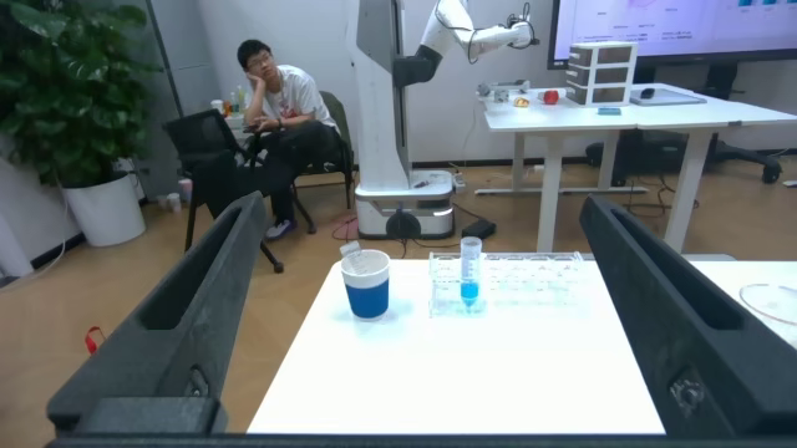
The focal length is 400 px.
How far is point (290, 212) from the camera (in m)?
2.533
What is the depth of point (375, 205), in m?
2.329
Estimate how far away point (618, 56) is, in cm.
191.9
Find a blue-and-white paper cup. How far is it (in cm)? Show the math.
Position in the image: (366, 263)
Endpoints: (365, 250), (365, 317)
Size in the image = 317 - 250 = 67 px
Physical size ≈ 10.4 cm
Depth = focal length × physical size / size in the image = 400 × 10.4 / 67 = 62.1 cm
